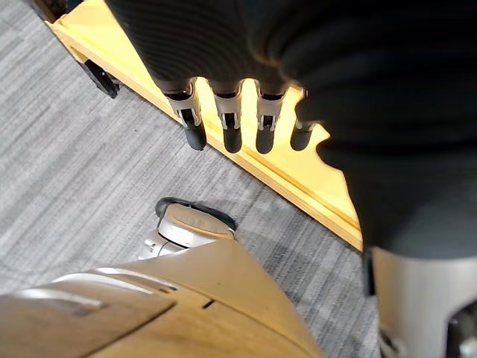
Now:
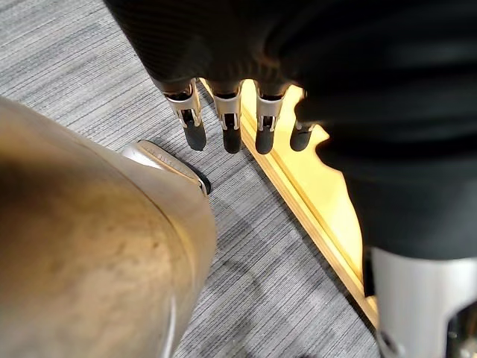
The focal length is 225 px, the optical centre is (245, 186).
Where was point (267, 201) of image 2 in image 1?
[296, 220]
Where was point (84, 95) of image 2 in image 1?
[103, 179]
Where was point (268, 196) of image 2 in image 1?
[295, 214]
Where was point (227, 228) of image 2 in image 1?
[265, 259]
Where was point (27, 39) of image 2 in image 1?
[47, 150]
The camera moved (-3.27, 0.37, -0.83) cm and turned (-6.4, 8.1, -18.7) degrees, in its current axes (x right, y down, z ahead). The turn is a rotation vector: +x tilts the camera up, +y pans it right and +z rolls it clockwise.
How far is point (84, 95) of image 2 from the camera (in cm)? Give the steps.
Same point in image 1: (103, 179)
Lens distortion: small
Without the rotation = (103, 179) rotated by (6.4, -8.1, 18.7) degrees = (66, 95)
Disparity in x = 66 − 84 = -18 px
Pixels from centre = 66 − 245 = -179 px
Depth = (focal length × move right − pixels from centre × move ahead) ÷ disparity = (225 × (-3.27) − (-179) × (-0.83)) ÷ (-18) = (-735.75 − 148.57) ÷ (-18) = -884.32 ÷ (-18) = 49.1 cm
